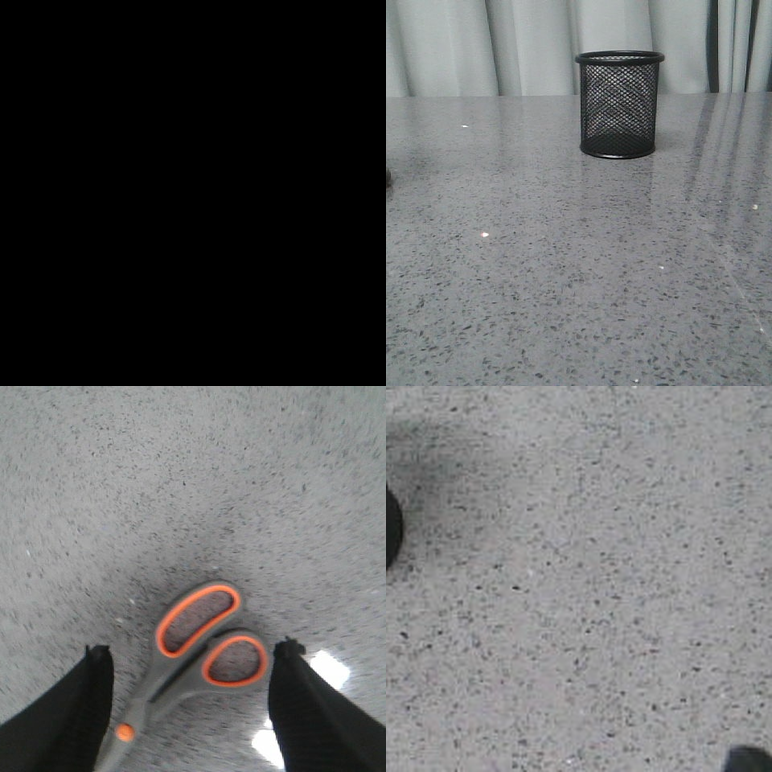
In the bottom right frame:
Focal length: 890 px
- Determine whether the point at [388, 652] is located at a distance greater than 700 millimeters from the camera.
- nope
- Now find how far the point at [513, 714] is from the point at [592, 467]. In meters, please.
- ~0.126 meters
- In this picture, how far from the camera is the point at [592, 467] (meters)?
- Roughly 0.402 meters.
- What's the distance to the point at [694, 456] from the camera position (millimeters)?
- Around 400 millimeters.
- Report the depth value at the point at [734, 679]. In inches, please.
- About 13.1 inches.
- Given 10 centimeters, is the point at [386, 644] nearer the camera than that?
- nope
